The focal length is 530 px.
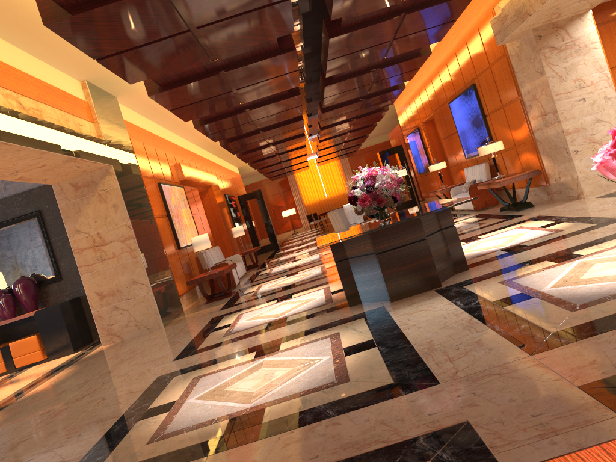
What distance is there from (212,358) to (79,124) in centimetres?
461

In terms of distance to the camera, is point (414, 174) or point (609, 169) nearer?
point (609, 169)

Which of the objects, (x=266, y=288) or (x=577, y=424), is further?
(x=266, y=288)

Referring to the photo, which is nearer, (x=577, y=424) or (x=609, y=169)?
(x=609, y=169)

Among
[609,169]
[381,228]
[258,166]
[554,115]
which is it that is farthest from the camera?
[258,166]

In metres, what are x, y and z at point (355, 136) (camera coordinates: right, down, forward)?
(1.81, -2.81, 20.42)

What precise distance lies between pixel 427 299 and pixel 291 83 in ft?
17.9

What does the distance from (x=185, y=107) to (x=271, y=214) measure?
24.4 metres

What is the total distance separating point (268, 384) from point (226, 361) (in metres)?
1.19

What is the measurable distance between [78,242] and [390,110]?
55.7 ft

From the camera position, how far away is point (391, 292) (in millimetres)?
5195

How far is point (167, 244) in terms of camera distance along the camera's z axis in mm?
10390

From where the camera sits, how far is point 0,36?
636 centimetres

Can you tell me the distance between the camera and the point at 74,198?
8.59 meters

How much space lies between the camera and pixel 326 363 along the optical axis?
12.7 feet

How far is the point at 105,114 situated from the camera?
8.99 m

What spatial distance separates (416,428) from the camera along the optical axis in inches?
96.1

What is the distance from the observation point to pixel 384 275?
5193 millimetres

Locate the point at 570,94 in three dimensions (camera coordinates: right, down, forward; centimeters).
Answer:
(404, -177, 820)

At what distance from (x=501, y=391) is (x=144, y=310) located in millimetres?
7047

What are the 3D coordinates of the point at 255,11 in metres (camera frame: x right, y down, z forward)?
(-0.55, -2.10, 5.65)

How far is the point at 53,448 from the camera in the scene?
3895 mm

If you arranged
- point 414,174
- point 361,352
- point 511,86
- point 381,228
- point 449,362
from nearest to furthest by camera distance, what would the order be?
1. point 449,362
2. point 361,352
3. point 381,228
4. point 511,86
5. point 414,174
